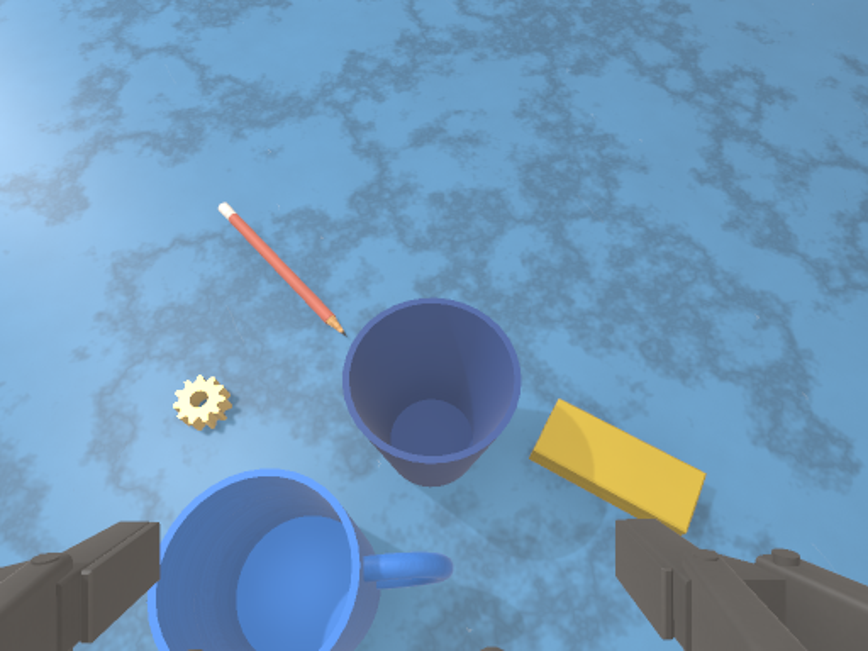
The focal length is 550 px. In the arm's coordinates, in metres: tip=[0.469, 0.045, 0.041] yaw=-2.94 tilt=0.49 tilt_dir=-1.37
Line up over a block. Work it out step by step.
Block: pixel (619, 467)
Spot straight below the gripper: (405, 578)
Offset right in the picture ≈ 0.112 m
Offset up in the picture ≈ 0.060 m
Picture right, in the arm's axes = (cos(yaw), sin(yaw)) = (cos(-2.94), sin(-2.94)) = (-0.980, -0.200)
Picture up, in the arm's axes = (-sin(yaw), cos(yaw)) = (0.200, -0.980)
Move = offset right · picture right + offset up · picture up = 0.112 · (-0.980, -0.200) + 0.060 · (0.200, -0.980) = (-0.098, -0.081) m
Goal = tip + move = (0.469, 0.045) + (-0.098, -0.081) = (0.371, -0.036) m
Length of the move = √((-0.098)² + (-0.081)²) = 0.127 m
Lined up before moving (within 0.02 m)? 0.127 ≥ 0.02, so no
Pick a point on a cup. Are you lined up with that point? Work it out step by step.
Cup: pixel (431, 387)
Spot straight below the gripper: (405, 578)
Offset right in the picture ≈ 0.010 m
Offset up in the picture ≈ 0.106 m
Picture right, in the arm's axes = (cos(yaw), sin(yaw)) = (cos(-2.94), sin(-2.94)) = (-0.980, -0.200)
Picture up, in the arm's axes = (-sin(yaw), cos(yaw)) = (0.200, -0.980)
Move = offset right · picture right + offset up · picture up = 0.010 · (-0.980, -0.200) + 0.106 · (0.200, -0.980) = (0.011, -0.106) m
Goal = tip + move = (0.469, 0.045) + (0.011, -0.106) = (0.480, -0.061) m
Length of the move = √(0.011² + (-0.106)²) = 0.107 m
Lined up (within 0.02 m)? 0.107 ≥ 0.02, so no
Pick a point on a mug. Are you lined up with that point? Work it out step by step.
Mug: pixel (273, 570)
Spot straight below the gripper: (405, 578)
Offset right in the picture ≈ -0.073 m
Offset up in the picture ≈ 0.009 m
Picture right, in the arm's axes = (cos(yaw), sin(yaw)) = (cos(-2.94), sin(-2.94)) = (-0.980, -0.200)
Picture up, in the arm's axes = (-sin(yaw), cos(yaw)) = (0.200, -0.980)
Move = offset right · picture right + offset up · picture up = -0.073 · (-0.980, -0.200) + 0.009 · (0.200, -0.980) = (0.073, 0.006) m
Goal = tip + move = (0.469, 0.045) + (0.073, 0.006) = (0.542, 0.051) m
Length of the move = √(0.073² + 0.006²) = 0.073 m
Lined up (within 0.02 m)? 0.073 ≥ 0.02, so no
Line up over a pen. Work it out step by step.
Pen: pixel (280, 267)
Spot straight below the gripper: (405, 578)
Offset right in the picture ≈ -0.093 m
Offset up in the picture ≈ 0.199 m
Picture right, in the arm's axes = (cos(yaw), sin(yaw)) = (cos(-2.94), sin(-2.94)) = (-0.980, -0.200)
Picture up, in the arm's axes = (-sin(yaw), cos(yaw)) = (0.200, -0.980)
Move = offset right · picture right + offset up · picture up = -0.093 · (-0.980, -0.200) + 0.199 · (0.200, -0.980) = (0.131, -0.176) m
Goal = tip + move = (0.469, 0.045) + (0.131, -0.176) = (0.600, -0.131) m
Length of the move = √(0.131² + (-0.176)²) = 0.219 m
Lined up before moving (within 0.02 m)? 0.219 ≥ 0.02, so no
